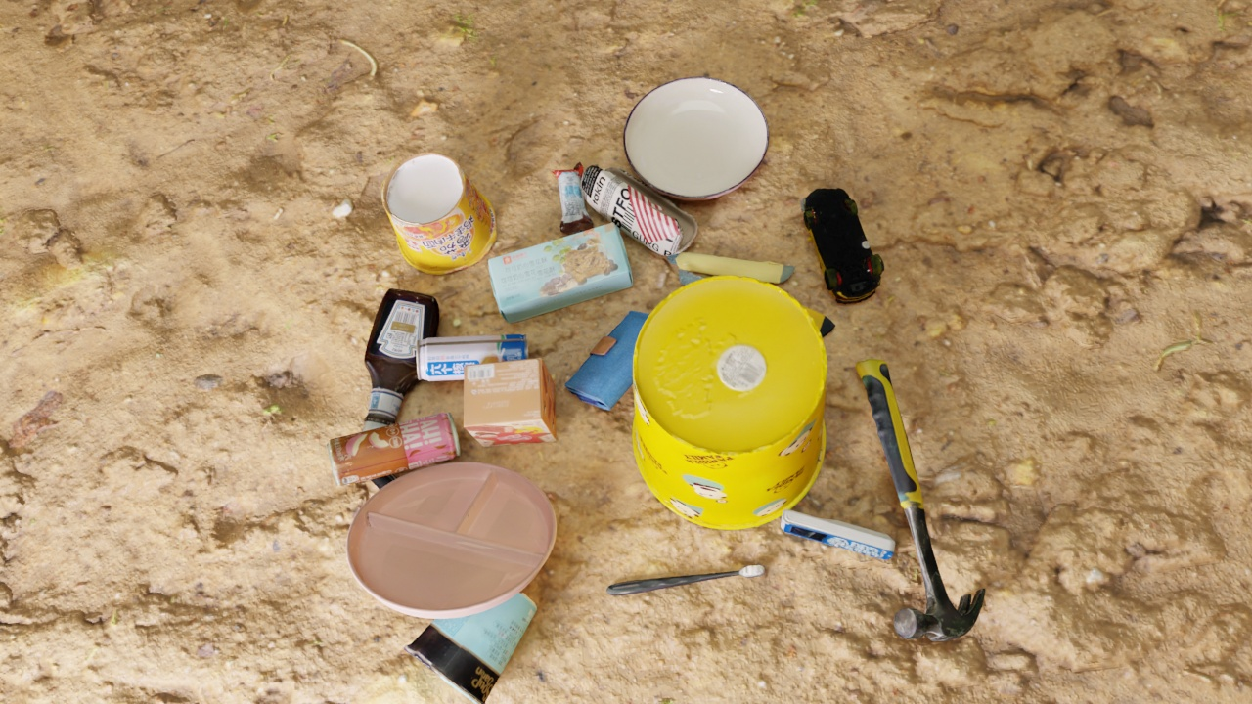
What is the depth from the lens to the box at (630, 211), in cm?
116.5
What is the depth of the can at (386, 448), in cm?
106.6
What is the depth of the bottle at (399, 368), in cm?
113.0
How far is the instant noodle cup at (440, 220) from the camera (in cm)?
116.6
